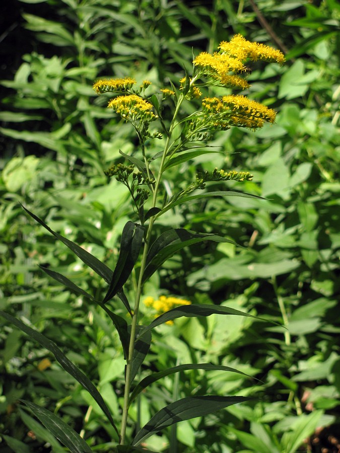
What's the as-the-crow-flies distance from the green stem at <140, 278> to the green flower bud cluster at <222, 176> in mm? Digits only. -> 111
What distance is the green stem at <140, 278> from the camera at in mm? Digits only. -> 641
